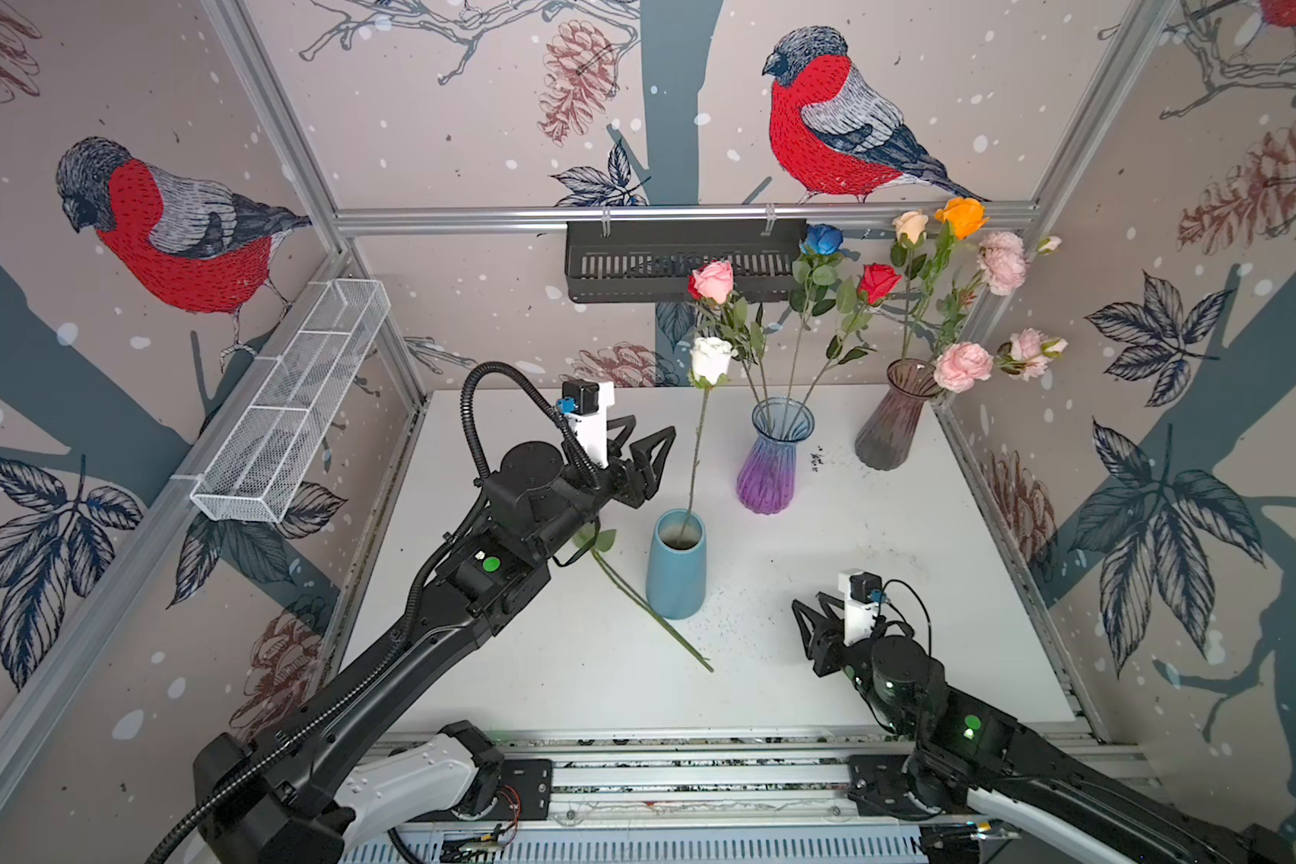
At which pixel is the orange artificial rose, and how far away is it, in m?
(961, 217), 0.887 m
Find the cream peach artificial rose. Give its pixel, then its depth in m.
(910, 227), 0.902 m
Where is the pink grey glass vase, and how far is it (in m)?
(884, 439), 1.072 m
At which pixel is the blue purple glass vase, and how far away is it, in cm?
(767, 474), 109.8 cm
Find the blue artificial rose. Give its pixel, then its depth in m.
(814, 271), 0.853 m
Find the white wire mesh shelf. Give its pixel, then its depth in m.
(287, 398), 0.807 m
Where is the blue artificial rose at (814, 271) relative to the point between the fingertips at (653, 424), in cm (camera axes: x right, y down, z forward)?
24.9, -24.0, 18.5
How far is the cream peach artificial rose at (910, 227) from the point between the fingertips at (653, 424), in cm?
58.1
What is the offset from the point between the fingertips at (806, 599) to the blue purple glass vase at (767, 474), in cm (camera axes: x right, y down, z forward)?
0.5, -16.3, 29.2
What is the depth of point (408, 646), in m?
0.455
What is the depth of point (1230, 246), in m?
0.633
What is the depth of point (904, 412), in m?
1.003
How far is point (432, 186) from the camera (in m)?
0.945
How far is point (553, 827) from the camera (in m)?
0.723
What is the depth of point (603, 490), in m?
0.588
